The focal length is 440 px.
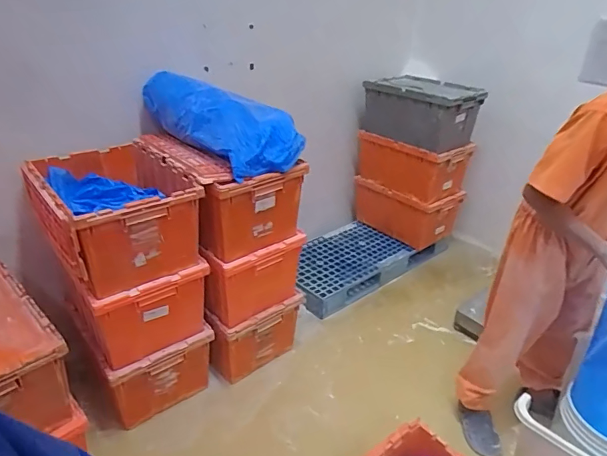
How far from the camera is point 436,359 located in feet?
7.132

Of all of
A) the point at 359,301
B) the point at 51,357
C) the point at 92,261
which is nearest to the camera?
the point at 51,357

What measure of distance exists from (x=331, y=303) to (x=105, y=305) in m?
1.320

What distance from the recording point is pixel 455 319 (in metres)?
2.414

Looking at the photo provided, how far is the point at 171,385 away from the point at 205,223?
0.719 meters

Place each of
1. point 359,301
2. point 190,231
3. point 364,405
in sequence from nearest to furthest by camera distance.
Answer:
point 190,231 → point 364,405 → point 359,301

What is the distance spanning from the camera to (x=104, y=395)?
1.687 metres

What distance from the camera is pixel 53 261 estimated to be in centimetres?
193.2

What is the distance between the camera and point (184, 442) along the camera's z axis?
1762 millimetres

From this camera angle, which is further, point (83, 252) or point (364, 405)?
point (364, 405)

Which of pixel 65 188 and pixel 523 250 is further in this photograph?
pixel 65 188

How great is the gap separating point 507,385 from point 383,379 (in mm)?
577

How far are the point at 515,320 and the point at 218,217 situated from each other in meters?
1.153

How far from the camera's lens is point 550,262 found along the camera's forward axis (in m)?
1.437

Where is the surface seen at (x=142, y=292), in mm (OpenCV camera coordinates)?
(-558, 224, 1540)

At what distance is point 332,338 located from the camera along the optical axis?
7.763ft

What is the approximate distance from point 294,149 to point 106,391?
1156 mm

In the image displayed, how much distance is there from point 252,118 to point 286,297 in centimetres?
80.2

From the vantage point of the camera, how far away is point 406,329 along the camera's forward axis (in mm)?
2458

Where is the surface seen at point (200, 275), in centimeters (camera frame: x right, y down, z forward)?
(-38.5, 17.9, 165.8)

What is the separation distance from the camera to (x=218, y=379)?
2.069 metres

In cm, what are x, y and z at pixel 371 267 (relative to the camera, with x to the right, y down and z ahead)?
(42.9, 25.1, 277.7)

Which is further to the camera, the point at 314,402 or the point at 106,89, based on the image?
the point at 314,402
